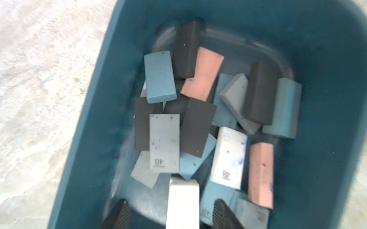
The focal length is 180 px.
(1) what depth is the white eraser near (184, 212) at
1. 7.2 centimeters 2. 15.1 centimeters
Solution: 2. 15.1 centimeters
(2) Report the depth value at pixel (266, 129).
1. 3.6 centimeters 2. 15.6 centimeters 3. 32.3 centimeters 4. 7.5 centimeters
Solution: 2. 15.6 centimeters
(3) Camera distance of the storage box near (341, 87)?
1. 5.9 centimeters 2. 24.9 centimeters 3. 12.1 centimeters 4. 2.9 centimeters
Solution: 3. 12.1 centimeters
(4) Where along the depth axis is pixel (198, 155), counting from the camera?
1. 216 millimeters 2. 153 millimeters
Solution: 2. 153 millimeters
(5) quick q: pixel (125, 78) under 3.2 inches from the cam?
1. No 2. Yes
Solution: 1. No
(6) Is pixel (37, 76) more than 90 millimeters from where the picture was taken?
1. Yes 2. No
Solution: 1. Yes
